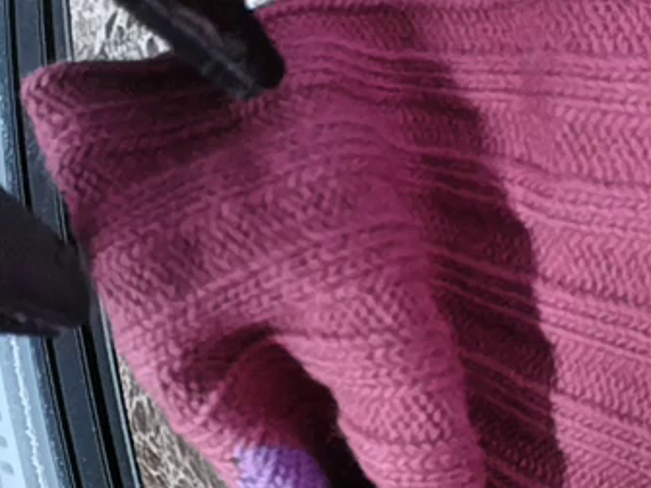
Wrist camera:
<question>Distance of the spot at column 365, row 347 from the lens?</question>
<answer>6.6cm</answer>
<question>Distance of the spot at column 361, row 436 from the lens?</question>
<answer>6.9cm</answer>
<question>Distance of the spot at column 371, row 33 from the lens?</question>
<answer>7.9cm</answer>
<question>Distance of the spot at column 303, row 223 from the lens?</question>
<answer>6.7cm</answer>
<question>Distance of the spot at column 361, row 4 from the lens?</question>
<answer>7.9cm</answer>
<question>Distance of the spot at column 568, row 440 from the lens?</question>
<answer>7.1cm</answer>
